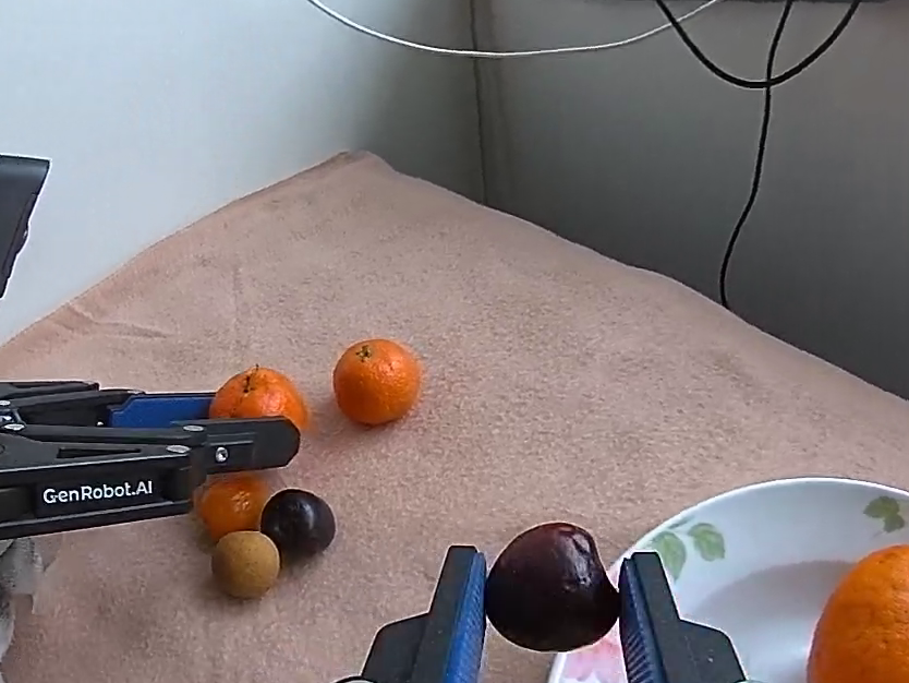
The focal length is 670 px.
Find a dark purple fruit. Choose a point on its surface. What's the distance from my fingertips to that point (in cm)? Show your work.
Where the fingertips would meet: at (550, 584), depth: about 12.9 cm
Dark purple fruit: at (549, 595), depth: about 11.4 cm
Forward = object depth - fingertip depth = 11.4 - 12.9 = -1.5 cm
Right of the fingertips: about 0.0 cm
Down from the fingertips: about -0.2 cm
Straight-line distance = sqrt(forward^2 + right^2 + down^2) = sqrt((-1.5)^2 + 0.0^2 + (-0.2)^2) = 1.5 cm
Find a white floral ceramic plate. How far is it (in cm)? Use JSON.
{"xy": [755, 560], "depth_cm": 21.0}
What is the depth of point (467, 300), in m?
0.340
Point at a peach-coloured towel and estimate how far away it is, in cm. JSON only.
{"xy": [592, 393], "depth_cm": 29.1}
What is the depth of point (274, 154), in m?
0.427
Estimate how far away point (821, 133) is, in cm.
36.4
